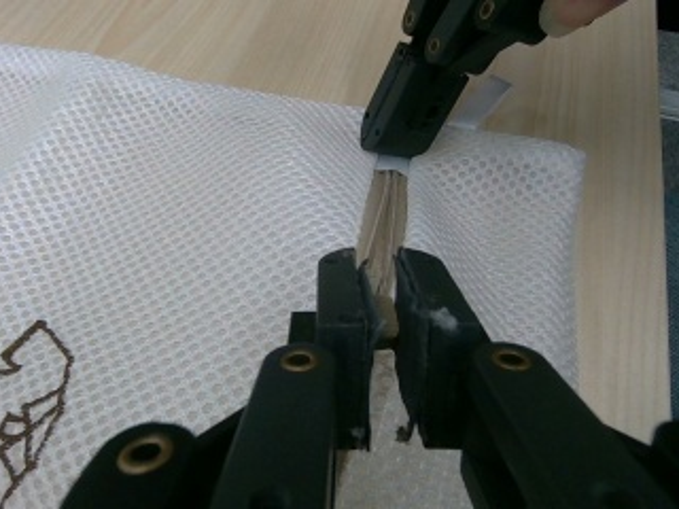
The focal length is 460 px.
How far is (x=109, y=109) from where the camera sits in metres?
0.195

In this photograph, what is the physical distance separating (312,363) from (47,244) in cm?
14.1

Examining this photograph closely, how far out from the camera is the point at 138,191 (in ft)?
0.588

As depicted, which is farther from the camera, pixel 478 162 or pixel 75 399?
pixel 478 162

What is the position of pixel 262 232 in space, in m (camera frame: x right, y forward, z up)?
(-0.029, 0.172, 0.008)

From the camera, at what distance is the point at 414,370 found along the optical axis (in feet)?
0.275

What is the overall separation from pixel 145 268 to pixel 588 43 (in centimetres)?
22.7

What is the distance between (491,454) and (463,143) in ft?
0.460

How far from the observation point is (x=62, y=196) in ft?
0.577

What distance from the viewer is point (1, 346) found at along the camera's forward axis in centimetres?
14.9

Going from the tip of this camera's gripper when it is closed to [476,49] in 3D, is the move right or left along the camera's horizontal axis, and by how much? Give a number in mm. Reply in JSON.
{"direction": "right", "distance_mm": 32}

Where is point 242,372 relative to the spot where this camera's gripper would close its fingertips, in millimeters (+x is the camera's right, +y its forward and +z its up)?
(-40, 29, -30)

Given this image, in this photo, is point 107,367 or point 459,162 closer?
point 107,367

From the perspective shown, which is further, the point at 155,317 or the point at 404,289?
the point at 155,317

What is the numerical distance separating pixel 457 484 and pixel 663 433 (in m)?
0.063

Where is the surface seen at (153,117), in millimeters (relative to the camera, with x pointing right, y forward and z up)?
(-79, 195, 58)

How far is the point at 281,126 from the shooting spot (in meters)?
0.192

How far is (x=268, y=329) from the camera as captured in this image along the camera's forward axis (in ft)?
0.489

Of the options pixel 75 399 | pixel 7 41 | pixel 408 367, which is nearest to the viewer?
pixel 408 367

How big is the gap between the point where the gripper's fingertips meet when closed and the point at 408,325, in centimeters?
2.5

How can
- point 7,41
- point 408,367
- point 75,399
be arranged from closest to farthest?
point 408,367
point 75,399
point 7,41

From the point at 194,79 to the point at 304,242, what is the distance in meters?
0.106

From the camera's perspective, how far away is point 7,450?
136mm

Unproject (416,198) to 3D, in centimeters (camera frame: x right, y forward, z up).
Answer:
(2.9, 17.5, 2.1)

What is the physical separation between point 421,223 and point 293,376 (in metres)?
0.112

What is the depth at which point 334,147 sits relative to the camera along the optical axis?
0.186m

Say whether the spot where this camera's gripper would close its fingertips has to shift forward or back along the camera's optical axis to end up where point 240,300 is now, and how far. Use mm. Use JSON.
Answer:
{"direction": "forward", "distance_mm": 45}
